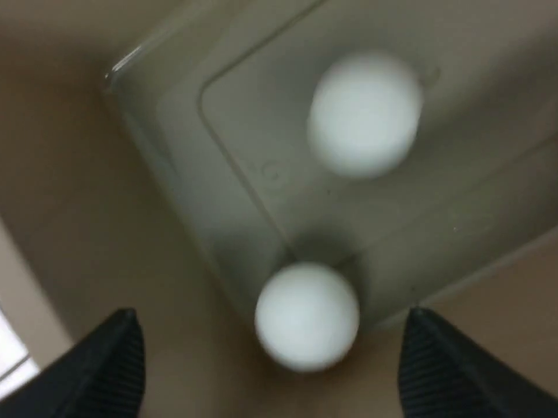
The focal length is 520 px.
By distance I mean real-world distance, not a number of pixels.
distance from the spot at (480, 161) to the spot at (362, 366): 0.11 metres
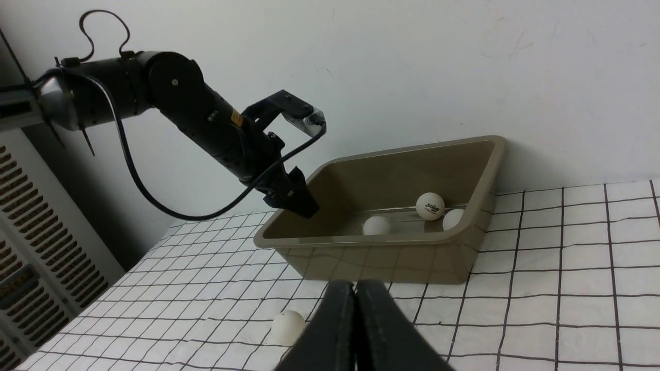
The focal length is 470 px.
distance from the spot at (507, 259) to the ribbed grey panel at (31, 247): 1.04 metres
